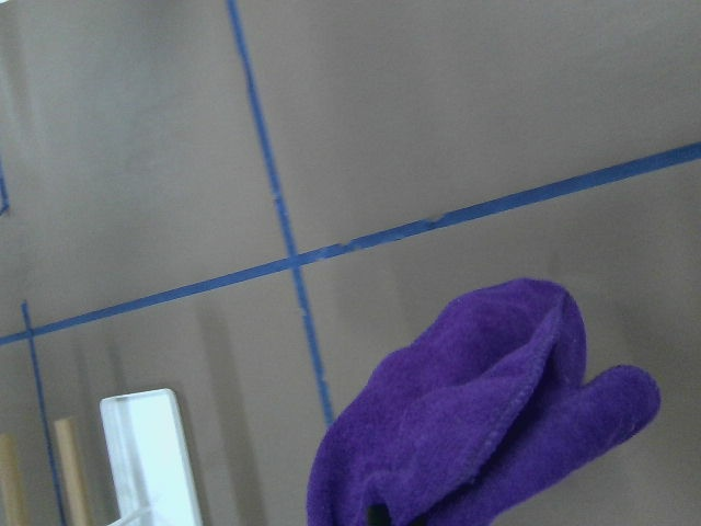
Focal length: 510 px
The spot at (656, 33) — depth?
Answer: 12.5 in
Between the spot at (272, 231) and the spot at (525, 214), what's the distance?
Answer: 8.6 in
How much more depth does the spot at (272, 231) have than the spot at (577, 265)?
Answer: 4.4 in
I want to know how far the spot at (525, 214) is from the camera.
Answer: 14.0 in
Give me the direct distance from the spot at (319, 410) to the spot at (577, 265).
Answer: 9.5 in
